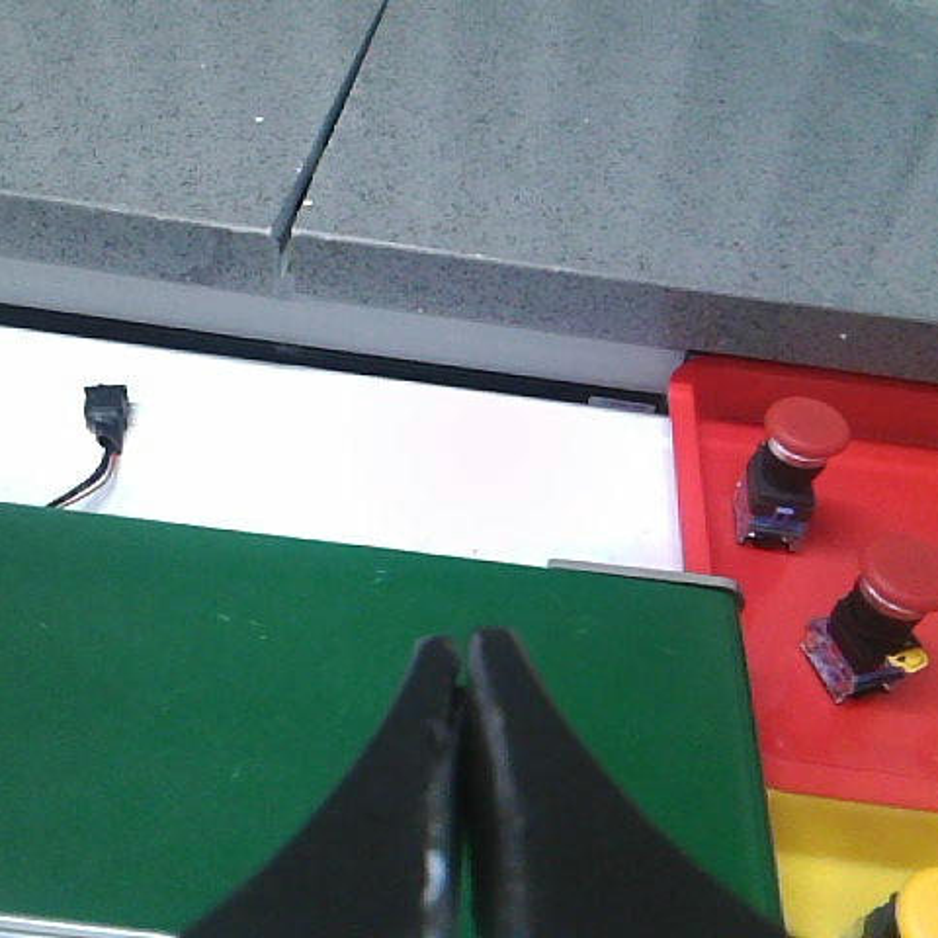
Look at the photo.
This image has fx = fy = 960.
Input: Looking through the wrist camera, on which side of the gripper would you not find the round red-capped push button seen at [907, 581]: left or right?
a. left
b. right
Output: a
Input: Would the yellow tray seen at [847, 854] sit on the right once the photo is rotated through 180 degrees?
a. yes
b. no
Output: b
